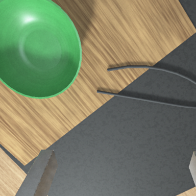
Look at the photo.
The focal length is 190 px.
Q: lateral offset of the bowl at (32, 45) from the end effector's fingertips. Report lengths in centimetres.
16.1cm to the left

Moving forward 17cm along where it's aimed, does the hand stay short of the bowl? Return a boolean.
True

